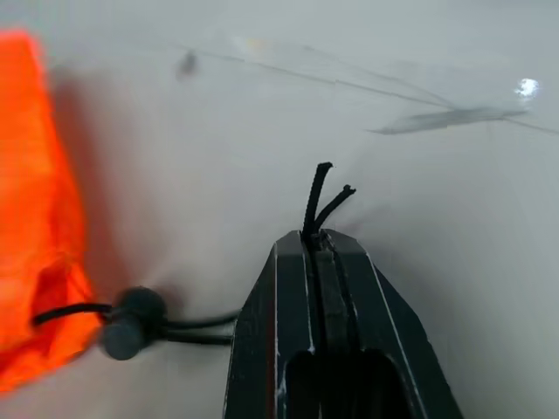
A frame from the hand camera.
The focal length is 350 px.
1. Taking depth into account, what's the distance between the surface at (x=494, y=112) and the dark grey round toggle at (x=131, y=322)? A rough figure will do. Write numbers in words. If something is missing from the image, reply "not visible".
Sixteen centimetres.
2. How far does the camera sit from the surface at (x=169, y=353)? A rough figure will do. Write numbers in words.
Ten centimetres.
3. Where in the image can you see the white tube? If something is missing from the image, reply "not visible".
not visible
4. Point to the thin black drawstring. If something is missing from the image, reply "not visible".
(x=165, y=330)
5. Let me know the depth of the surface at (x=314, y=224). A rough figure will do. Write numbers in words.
Eleven centimetres.
